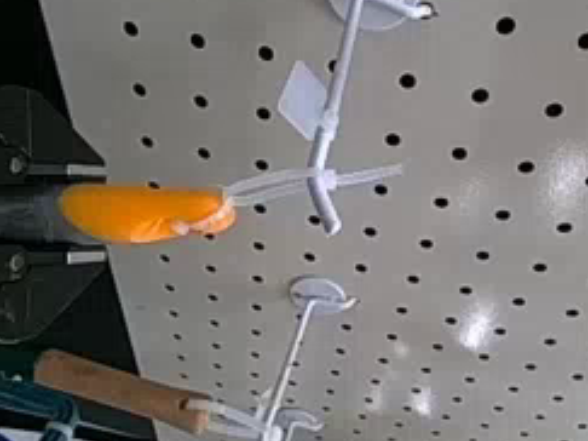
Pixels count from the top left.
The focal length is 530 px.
i need the depth for the point at (182, 415)
(Unit: m) Digits only.

0.252

Measure the straight-line distance from the point at (264, 37) to the point at (182, 415). (Unit: m) Digits only.

0.176

Find the real distance, not the image one, between the point at (284, 3) and the point at (1, 37). (Unit: m) Digits only.

0.143

How far back from the lens is the point at (264, 37) in m? Digits only.

0.204

